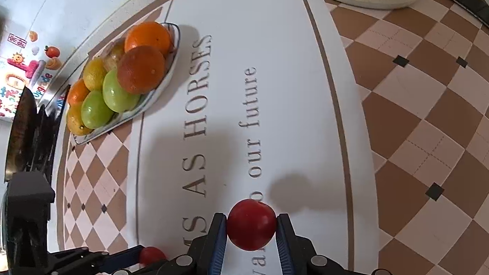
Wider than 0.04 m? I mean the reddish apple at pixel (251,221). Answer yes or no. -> No
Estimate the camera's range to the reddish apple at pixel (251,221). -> Roughly 4 in
